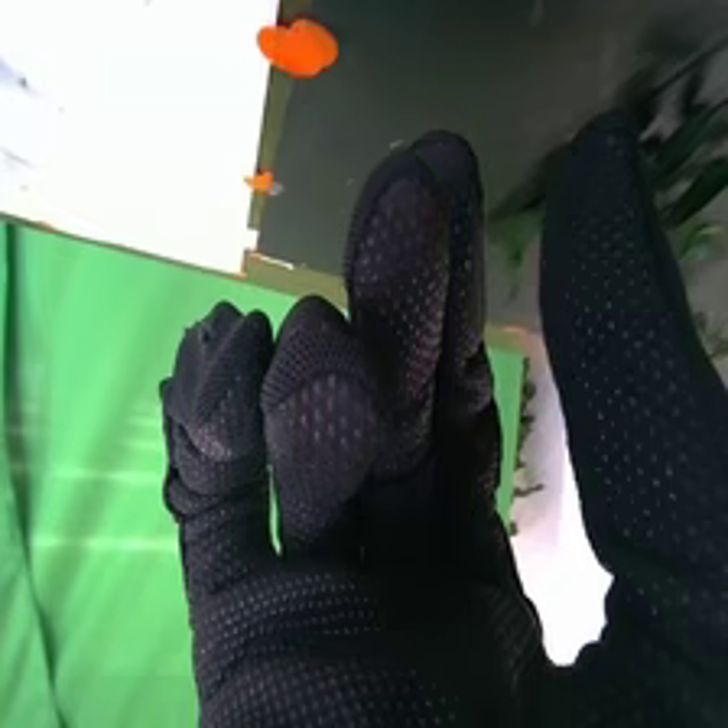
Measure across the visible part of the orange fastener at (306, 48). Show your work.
True size ≈ 2.1 cm
Edge pixels: (261, 48), (336, 48)
Size in the image = 336 − 261 = 75 px
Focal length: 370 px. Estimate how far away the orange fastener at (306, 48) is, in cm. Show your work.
Depth = focal length × true size ÷ size in the image = 370 × 2.1 ÷ 75 = 10.4 cm
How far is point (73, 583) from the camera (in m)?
0.994
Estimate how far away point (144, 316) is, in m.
1.063
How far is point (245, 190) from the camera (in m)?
0.184
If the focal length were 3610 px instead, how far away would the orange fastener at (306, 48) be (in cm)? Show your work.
Depth = focal length × true size ÷ size in the image = 3610 × 2.1 ÷ 75 = 101.1 cm
